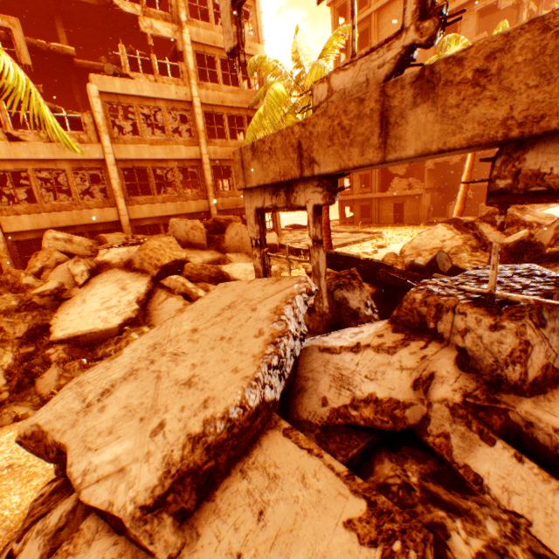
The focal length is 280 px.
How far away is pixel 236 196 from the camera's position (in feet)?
60.4

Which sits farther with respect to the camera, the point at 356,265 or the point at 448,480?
the point at 356,265

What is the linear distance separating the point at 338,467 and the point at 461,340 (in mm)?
1543

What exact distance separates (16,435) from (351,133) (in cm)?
718

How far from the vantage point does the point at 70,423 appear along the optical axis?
2.63m

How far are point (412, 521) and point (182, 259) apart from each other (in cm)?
1018

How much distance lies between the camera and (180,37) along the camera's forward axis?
15.0m

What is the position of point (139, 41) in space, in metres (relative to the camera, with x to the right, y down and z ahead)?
(-10.20, -17.32, 20.34)

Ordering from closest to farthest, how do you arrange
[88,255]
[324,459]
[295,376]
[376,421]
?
[324,459]
[376,421]
[295,376]
[88,255]

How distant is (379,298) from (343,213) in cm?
2679

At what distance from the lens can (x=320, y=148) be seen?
130 inches

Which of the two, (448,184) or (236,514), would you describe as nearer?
(236,514)

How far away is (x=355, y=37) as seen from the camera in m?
2.86

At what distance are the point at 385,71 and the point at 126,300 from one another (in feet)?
29.0

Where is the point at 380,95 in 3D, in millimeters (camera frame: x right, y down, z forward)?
(933, -1701, 2586)

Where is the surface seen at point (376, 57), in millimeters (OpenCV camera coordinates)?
(911, -2080, 2615)

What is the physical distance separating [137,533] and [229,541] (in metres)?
0.57

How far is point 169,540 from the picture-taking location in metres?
1.77

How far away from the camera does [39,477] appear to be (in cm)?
387

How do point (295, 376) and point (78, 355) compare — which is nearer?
point (295, 376)

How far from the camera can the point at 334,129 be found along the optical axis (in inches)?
121

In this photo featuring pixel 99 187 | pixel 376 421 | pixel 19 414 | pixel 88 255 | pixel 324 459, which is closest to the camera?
pixel 324 459

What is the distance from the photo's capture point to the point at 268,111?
1195cm
